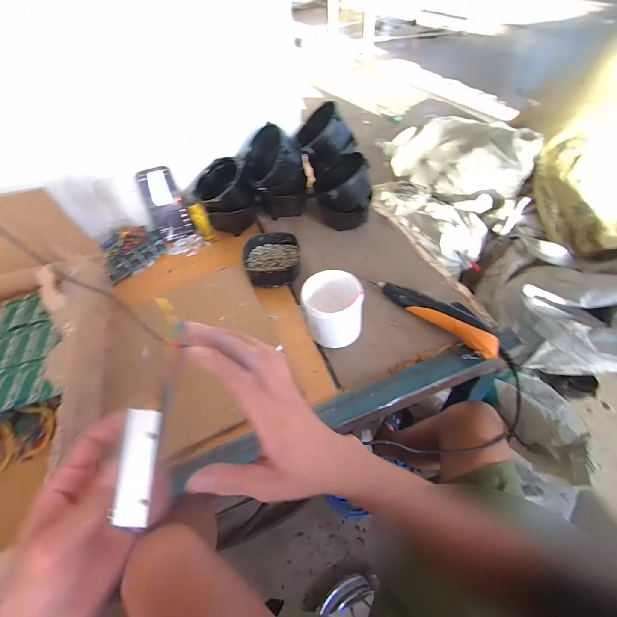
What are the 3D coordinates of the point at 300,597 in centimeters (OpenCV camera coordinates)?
(-2.3, 85.5, 95.5)

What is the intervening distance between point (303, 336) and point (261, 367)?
1.099 ft

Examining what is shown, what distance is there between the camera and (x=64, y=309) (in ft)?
1.621

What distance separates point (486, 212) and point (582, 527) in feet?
4.229

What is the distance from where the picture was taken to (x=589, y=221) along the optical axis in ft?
4.412

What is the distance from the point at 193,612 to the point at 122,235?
727mm

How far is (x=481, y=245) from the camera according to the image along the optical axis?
143.7cm

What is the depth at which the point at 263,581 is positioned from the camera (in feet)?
3.225

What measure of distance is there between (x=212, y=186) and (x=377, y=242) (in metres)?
0.412

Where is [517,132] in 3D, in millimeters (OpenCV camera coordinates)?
(907, -766, 1399)

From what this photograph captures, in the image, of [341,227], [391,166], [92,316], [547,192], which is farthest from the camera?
[391,166]

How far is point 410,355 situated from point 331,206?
36.7 cm

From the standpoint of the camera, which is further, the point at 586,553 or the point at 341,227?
the point at 586,553

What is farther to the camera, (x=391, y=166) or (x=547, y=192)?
(x=391, y=166)

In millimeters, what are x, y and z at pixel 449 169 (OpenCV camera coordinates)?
(688, -678, 1574)

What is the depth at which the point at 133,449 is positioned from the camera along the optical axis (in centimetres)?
22.8

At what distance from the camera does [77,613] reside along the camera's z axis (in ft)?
0.746

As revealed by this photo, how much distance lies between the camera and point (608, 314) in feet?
3.959

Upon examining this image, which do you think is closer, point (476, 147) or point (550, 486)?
point (550, 486)

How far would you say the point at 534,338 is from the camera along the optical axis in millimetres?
1173

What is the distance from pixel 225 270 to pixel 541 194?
1577 mm

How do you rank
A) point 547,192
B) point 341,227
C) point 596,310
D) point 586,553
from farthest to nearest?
point 547,192 > point 596,310 > point 586,553 > point 341,227

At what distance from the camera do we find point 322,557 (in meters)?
0.980
